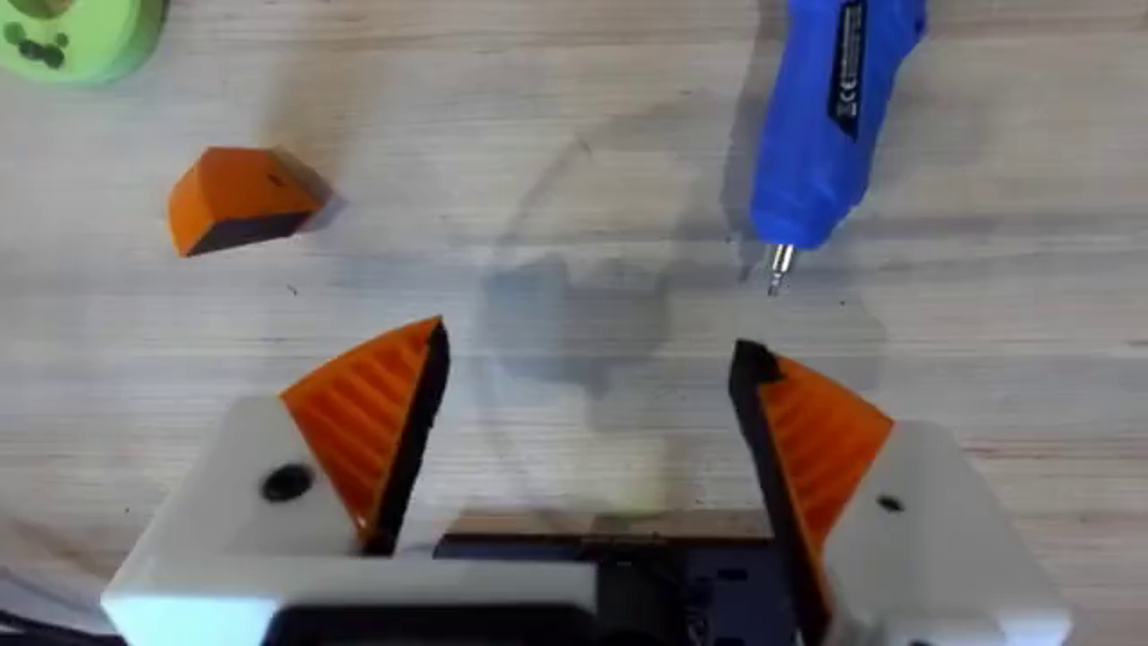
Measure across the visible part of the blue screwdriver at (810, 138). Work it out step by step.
Physical size ≈ 4.4 cm
Edge pixels: (762, 128), (873, 152)
Apparent size = √((873 - 762)² + (152 - 128)²) = 114 px
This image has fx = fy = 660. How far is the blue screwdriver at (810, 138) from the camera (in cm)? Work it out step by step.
Distance = focal length × physical size / apparent size = 660 × 4.4 / 114 = 25.5 cm
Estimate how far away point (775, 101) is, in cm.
26.9
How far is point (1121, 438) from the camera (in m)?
0.320
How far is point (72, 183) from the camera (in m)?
0.322
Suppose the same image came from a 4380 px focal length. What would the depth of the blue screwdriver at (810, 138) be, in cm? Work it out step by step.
Distance = focal length × physical size / apparent size = 4380 × 4.4 / 114 = 169.1 cm
